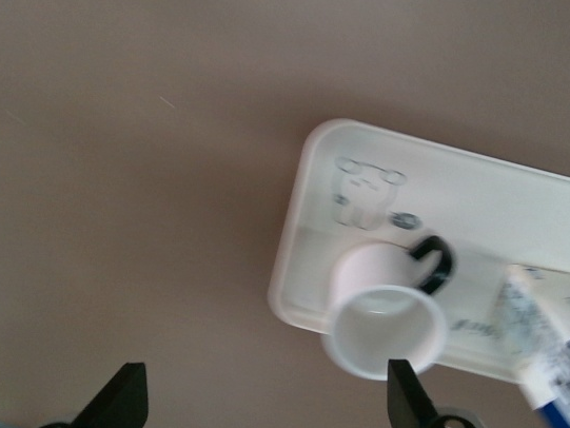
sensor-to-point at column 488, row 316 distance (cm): 40.6
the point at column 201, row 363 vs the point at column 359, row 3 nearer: point at column 359, row 3
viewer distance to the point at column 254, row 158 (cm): 37.6
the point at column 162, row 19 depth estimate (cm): 34.1
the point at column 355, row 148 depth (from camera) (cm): 35.7
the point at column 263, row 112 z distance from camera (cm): 35.8
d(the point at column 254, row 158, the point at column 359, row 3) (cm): 15.4
